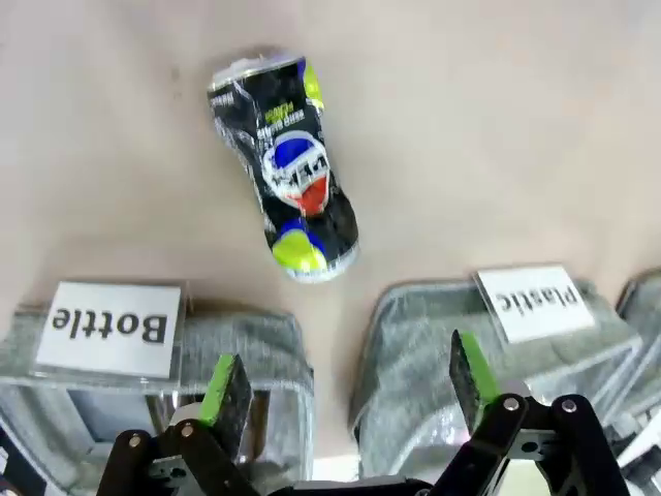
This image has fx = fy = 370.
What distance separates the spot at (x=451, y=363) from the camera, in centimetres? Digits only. 14.1
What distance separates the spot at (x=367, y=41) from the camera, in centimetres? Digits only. 21.3
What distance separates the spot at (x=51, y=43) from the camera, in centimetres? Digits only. 16.6
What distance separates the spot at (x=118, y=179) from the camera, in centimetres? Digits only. 22.3
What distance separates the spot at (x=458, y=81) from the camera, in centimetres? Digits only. 23.5
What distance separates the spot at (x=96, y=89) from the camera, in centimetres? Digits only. 19.1
